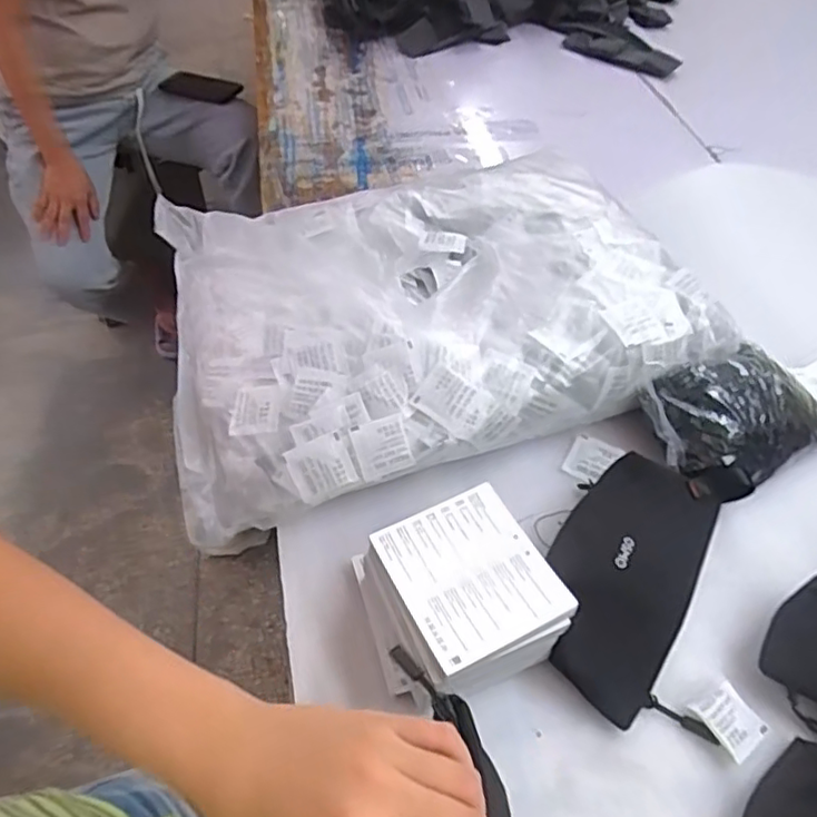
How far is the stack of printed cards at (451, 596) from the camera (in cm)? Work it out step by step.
Edges: (386, 684), (575, 597)
Actual size ≈ 13.5 cm
Size in the image = √((575 − 386)² + (684 − 597)²) = 208 px
Focal length ≈ 670 px
Depth = focal length × actual size / size in the image = 670 × 13.5 / 208 = 43.5 cm
